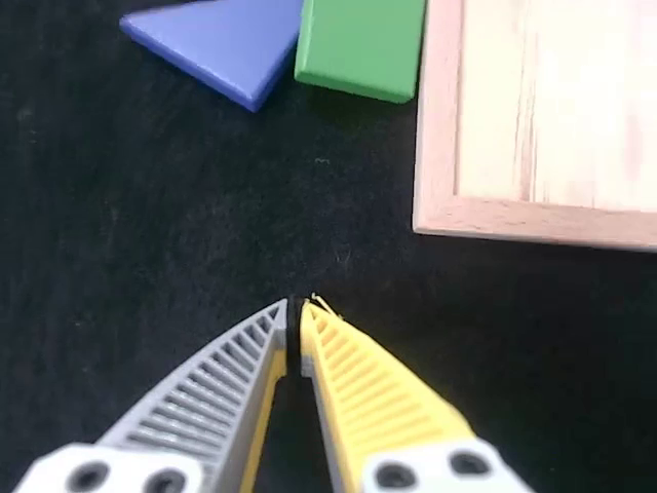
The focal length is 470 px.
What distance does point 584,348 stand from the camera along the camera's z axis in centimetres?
13.4

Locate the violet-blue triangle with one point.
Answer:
(222, 41)

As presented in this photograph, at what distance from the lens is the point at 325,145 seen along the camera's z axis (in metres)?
0.139

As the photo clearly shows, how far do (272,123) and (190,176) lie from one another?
29 mm

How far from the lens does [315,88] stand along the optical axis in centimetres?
14.2

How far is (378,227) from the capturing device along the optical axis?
0.449 ft

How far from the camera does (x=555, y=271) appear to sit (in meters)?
0.136

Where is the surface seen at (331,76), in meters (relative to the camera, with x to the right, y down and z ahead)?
(0.004, -0.047, 0.134)

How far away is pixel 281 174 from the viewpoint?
0.139 metres

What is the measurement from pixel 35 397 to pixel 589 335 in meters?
0.160

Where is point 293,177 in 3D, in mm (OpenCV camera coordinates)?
(-7, -19, 139)

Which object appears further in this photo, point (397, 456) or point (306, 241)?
point (306, 241)

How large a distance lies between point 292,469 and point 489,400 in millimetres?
59

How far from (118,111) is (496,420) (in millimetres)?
142

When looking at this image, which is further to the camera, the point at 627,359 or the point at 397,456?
the point at 627,359

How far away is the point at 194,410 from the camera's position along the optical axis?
0.088 m

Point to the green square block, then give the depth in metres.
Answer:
[360,45], 0.135 metres

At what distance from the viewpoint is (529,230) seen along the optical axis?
0.132 meters
